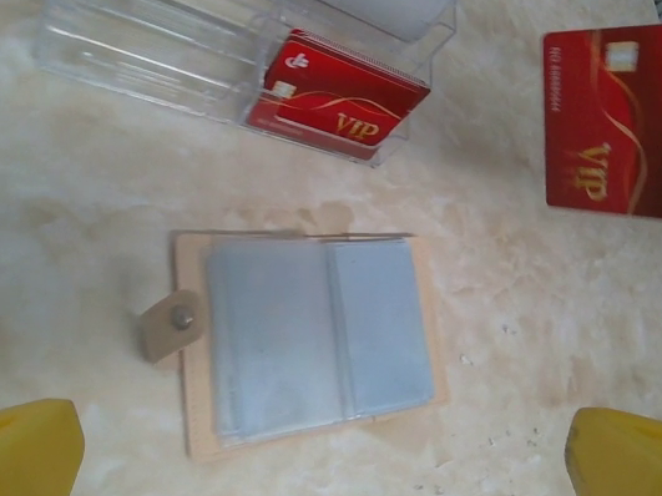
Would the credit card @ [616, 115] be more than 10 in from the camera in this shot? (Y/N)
N
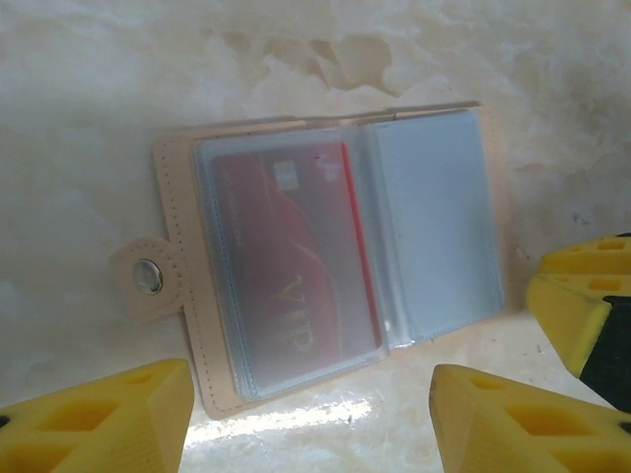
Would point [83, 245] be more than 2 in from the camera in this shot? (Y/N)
Y
